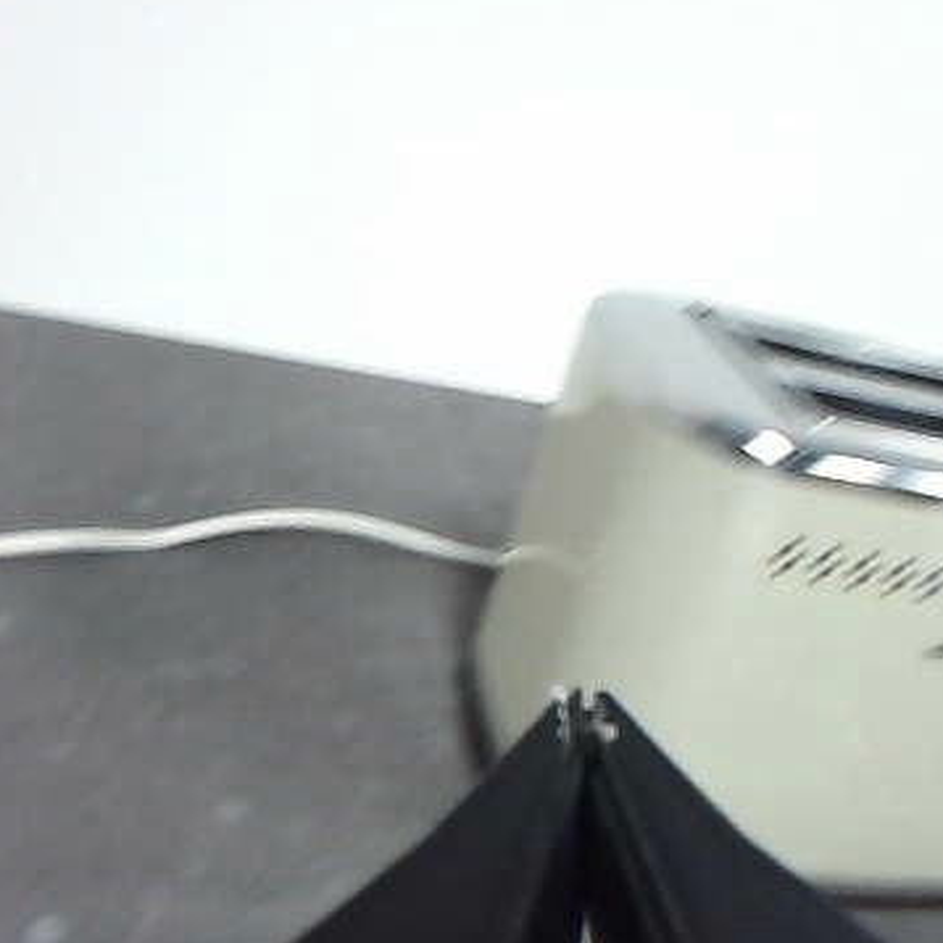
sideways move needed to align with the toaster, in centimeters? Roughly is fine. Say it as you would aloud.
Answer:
ten centimetres right
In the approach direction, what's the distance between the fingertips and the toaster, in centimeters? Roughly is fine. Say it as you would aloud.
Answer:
twenty-two centimetres
